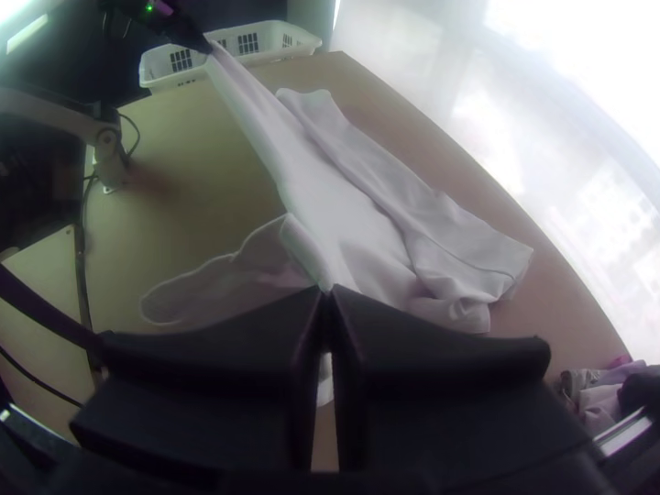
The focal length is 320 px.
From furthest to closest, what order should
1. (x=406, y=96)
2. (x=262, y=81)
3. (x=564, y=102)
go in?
(x=406, y=96) → (x=262, y=81) → (x=564, y=102)

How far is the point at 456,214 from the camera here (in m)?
0.463

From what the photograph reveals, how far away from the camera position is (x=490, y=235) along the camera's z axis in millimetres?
445

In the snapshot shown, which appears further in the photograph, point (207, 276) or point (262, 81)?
point (262, 81)

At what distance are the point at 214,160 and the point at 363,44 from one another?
2.861 feet

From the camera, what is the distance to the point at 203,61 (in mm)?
962

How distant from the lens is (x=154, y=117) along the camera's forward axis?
0.599 m

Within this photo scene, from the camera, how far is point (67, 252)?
0.402 m

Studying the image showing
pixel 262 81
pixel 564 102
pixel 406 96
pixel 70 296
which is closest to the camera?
pixel 70 296

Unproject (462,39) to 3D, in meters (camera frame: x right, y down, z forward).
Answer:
(0.374, -0.565, 0.678)

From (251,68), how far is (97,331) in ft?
2.396

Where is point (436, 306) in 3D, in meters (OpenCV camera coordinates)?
(0.130, 0.075, 0.369)

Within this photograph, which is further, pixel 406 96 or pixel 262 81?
pixel 406 96

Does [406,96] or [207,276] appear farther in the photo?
[406,96]

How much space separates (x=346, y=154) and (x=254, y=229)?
201 mm

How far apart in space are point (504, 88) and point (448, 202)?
1.521 ft

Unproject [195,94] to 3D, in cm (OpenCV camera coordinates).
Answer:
(-33.0, -36.4, 65.2)

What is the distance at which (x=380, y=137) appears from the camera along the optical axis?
1.984 feet

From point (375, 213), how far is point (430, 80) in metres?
0.664

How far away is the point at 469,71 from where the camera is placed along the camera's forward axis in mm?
718

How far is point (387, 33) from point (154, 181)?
2.995ft

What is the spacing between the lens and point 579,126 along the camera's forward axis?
511mm

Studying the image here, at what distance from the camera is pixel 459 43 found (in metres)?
0.692
